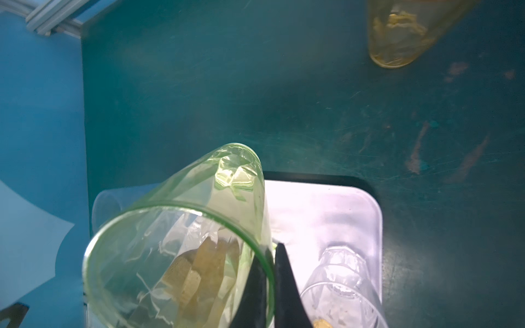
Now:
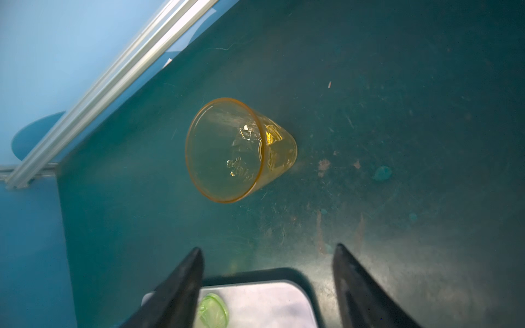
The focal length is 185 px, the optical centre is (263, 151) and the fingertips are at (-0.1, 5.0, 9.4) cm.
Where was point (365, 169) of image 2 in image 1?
[519, 81]
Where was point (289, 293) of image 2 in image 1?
[352, 203]
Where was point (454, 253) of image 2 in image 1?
out of view
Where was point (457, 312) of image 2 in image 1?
out of view
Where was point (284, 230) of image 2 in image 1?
[369, 137]
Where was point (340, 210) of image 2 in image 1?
[458, 125]
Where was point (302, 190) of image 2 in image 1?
[412, 96]
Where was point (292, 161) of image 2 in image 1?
[412, 58]
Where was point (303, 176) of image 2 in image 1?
[420, 79]
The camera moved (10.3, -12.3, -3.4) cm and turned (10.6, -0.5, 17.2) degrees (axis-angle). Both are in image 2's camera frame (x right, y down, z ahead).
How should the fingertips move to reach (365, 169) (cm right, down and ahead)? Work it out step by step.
Same point in image 1: (519, 81)
Lens distortion: small
Corrected for the turn = (519, 81) rotated by (-10.6, 0.5, -17.2) degrees = (477, 51)
Shift in y = 51 - 169 = -118 px
Pixels from centre = 51 - 151 = -100 px
Depth = (focal length × move down - pixels from centre × move ahead) / shift = (185 × (-12.3) - (-100) × (-3.4)) / (-118) = (-2275.5 - 340) / (-118) = -2615.5 / (-118) = 22.2 cm
Right of the camera = (x - centre x) × depth / focal length = (365 - 263) × 22.2 / 185 = 12.2 cm
Down from the camera = (y - centre y) × depth / focal length = (169 - 151) × 22.2 / 185 = 2.2 cm
Offset = (right, down, depth) - fingertips = (12.2, 2.2, 22.2) - (-0.1, 5.0, 9.4) = (12.3, -2.8, 12.8) cm
Would the fingertips close on that exact spot? no
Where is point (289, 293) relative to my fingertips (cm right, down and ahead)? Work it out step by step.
Same point in image 1: (352, 203)
Lens distortion: small
Corrected for the turn = (352, 203) rotated by (-10.6, 0.5, -17.2) degrees = (377, 210)
Shift in x = 377 - 289 = 88 px
Pixels from centre = 377 - 263 = 114 px
Depth = (focal length × move right - pixels from centre × move ahead) / shift = (185 × 10.3 - 114 × (-3.4)) / 88 = (1905.5 - (-387.6)) / 88 = 2293.1 / 88 = 26.1 cm
Right of the camera ≈ 3.7 cm
Down from the camera ≈ 19.0 cm
Offset = (right, down, depth) - fingertips = (3.7, 19.0, 26.1) - (-0.1, 5.0, 9.4) = (3.8, 14.0, 16.7) cm
Would the fingertips close on that exact spot? no
